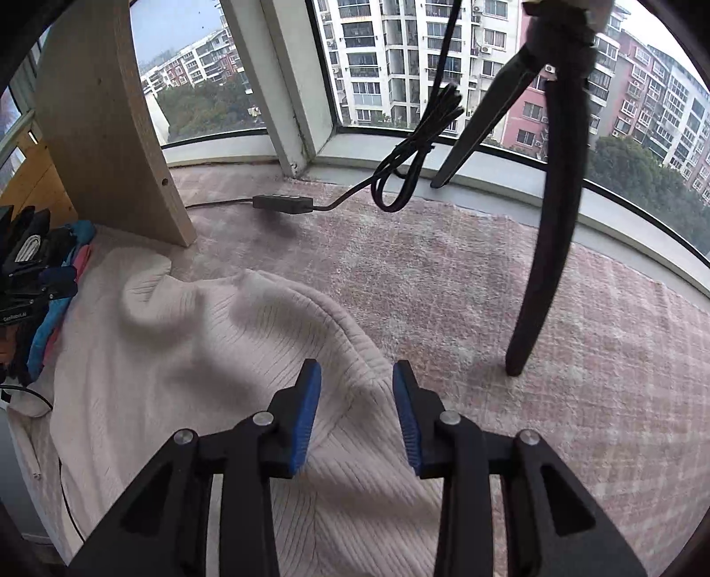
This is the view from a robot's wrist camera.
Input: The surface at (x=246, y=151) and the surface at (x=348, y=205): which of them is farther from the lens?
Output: surface at (x=246, y=151)
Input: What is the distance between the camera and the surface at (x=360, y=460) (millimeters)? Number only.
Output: 117
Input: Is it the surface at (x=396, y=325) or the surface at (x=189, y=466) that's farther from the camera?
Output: surface at (x=396, y=325)
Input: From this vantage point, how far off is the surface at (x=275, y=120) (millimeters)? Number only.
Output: 193
